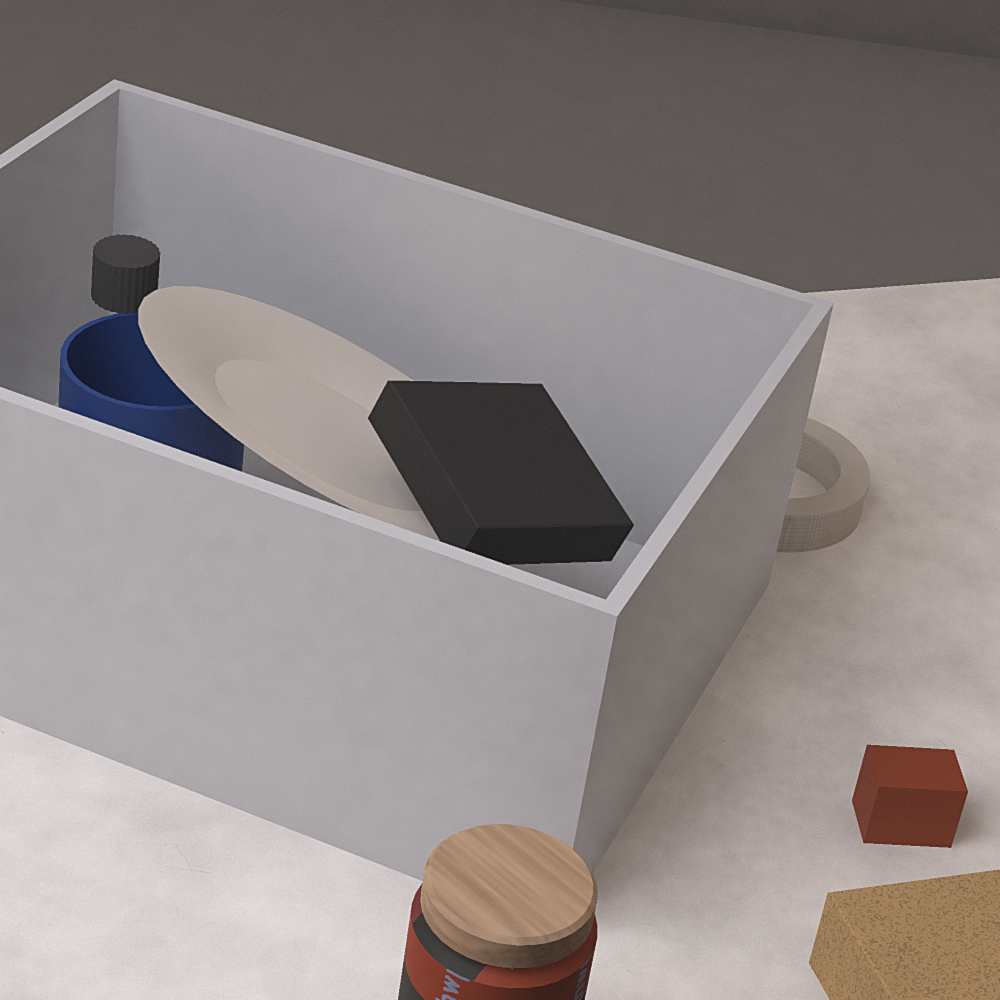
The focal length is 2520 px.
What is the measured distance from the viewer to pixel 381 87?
3.232 metres

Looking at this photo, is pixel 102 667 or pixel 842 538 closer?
pixel 102 667

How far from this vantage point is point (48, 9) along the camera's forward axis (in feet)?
10.826

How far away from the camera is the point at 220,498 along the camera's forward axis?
1.035m

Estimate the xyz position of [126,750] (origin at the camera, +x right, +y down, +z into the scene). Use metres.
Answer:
(-0.167, 0.112, 1.127)

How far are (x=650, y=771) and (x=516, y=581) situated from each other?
204 millimetres

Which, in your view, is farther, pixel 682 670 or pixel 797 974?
pixel 682 670

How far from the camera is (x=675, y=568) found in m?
1.063

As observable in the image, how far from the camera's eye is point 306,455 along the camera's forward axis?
1.140 meters

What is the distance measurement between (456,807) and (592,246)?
32.2cm

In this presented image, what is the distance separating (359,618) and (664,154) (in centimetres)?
220.8

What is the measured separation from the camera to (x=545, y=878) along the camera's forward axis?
2.948 ft

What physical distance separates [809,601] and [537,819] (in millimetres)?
306

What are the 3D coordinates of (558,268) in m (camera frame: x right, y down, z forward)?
(0.029, -0.116, 1.264)

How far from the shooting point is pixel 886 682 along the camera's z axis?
125.7cm

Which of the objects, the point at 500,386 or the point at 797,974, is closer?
the point at 797,974

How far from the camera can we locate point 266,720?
3.559ft
